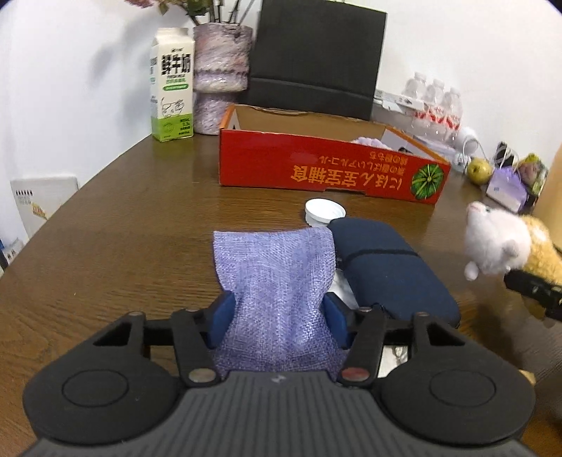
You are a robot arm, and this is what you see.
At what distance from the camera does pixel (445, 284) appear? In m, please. 0.207 m from the camera.
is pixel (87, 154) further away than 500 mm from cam yes
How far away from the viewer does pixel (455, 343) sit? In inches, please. 2.8 in, roughly.
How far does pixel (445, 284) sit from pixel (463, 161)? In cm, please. About 57.2 cm apart.
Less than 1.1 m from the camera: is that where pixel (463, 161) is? yes
